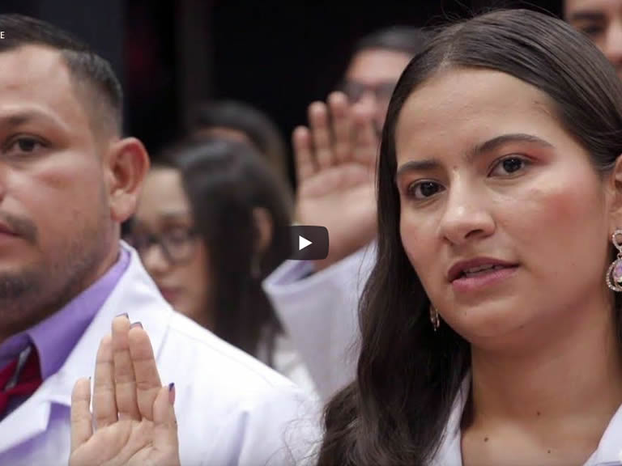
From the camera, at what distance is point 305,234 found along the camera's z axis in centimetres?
561

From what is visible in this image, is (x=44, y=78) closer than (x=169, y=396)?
No

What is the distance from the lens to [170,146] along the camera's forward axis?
7819 millimetres

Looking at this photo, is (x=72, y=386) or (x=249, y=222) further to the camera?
(x=249, y=222)

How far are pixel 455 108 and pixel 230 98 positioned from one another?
4.65 meters

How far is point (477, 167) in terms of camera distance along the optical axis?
13.3ft

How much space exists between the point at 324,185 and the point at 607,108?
1.87 metres

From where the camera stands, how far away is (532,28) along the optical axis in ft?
14.0

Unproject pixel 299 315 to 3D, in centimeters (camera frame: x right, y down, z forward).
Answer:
(-2, 17, 571)

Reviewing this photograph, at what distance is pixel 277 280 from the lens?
19.1ft

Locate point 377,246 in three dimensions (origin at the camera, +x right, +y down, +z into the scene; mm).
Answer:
(112, 22, 4614)

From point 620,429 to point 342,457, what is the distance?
1.66ft

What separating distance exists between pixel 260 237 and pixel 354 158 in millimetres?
1145

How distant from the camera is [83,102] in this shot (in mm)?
5229

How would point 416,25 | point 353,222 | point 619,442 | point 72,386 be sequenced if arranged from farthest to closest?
point 416,25, point 353,222, point 72,386, point 619,442

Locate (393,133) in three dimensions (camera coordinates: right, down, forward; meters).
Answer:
(0.13, -0.16, 4.41)

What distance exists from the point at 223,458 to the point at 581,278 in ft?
2.93

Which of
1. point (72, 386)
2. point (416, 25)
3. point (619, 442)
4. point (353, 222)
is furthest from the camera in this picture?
point (416, 25)

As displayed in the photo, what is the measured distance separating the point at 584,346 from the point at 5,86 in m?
1.40

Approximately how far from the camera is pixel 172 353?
4925 mm

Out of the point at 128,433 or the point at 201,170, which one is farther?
the point at 201,170

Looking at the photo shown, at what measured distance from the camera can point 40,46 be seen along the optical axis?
5.20 metres

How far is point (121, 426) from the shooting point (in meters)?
4.13
